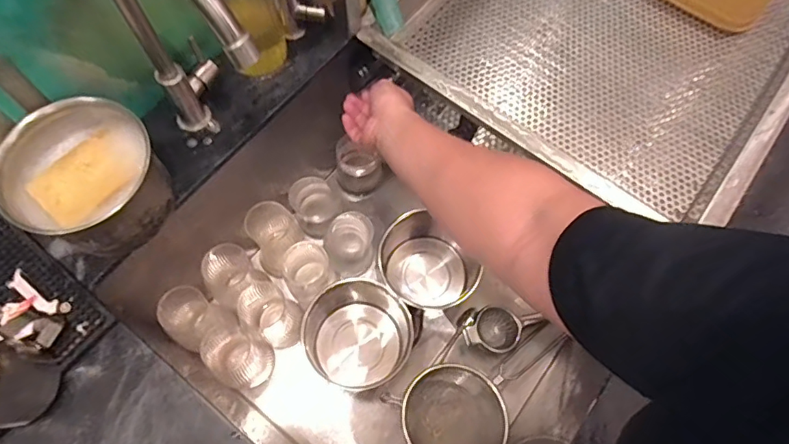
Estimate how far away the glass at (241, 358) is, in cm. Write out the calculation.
Edges: (199, 355), (274, 355)
True size ≈ 11.2 cm
Apparent size = 274 − 199 = 75 px
Focal length ≈ 500 px
Distance = focal length × true size ÷ apparent size = 500 × 11.2 ÷ 75 = 74.7 cm
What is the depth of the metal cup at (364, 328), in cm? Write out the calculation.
Edges: (300, 335), (415, 335)
True size ≈ 17.4 cm
Apparent size = 415 − 300 = 115 px
Distance = focal length × true size ÷ apparent size = 500 × 17.4 ÷ 115 = 75.7 cm
